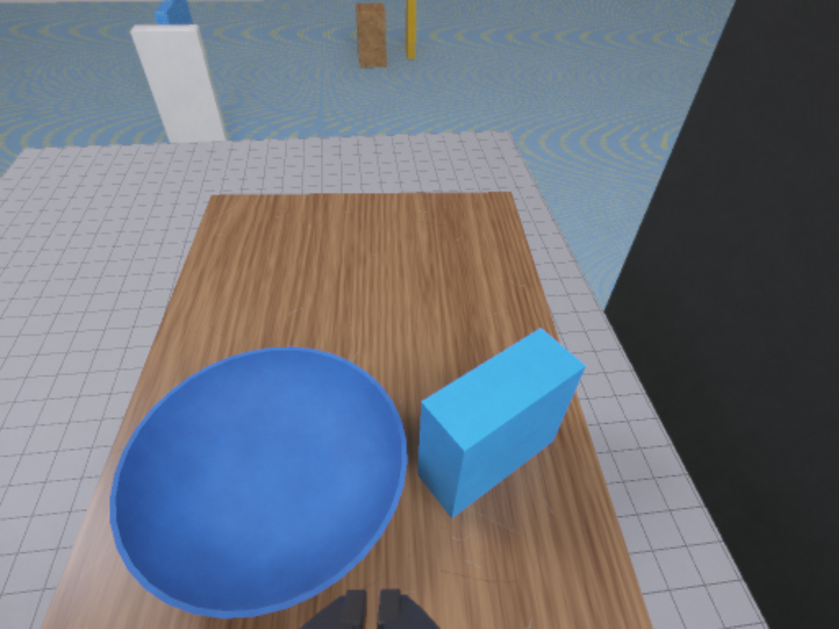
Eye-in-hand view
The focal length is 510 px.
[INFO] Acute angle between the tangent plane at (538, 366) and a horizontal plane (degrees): 0
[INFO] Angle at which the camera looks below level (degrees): 47
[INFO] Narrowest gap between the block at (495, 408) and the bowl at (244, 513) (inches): 0.3
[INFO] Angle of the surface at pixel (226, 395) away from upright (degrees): 47
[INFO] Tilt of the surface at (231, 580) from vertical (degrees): 54
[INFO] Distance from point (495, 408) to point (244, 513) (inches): 6.4
